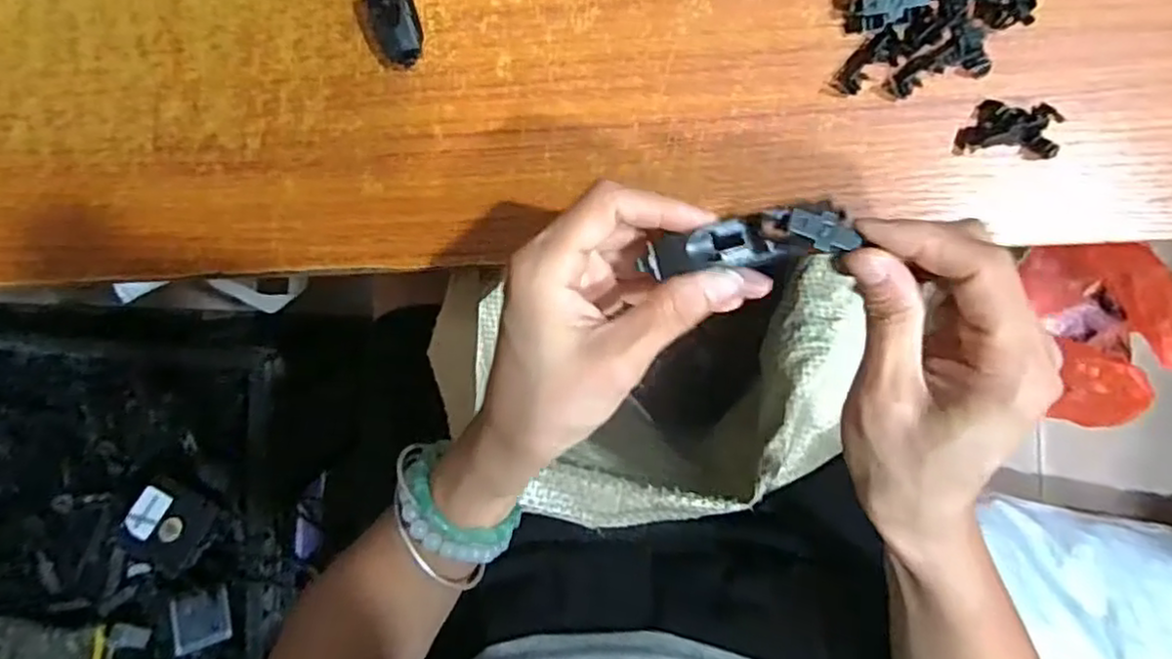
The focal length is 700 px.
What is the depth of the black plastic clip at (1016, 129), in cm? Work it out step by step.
Opposite edges: (953, 140), (1059, 148)
True size ≈ 4.6 cm
Size in pixels = √((1059 - 953)² + (148 - 140)²) = 106 px
Distance = focal length · true size / size in pixels = 700 · 4.6 / 106 = 30.4 cm
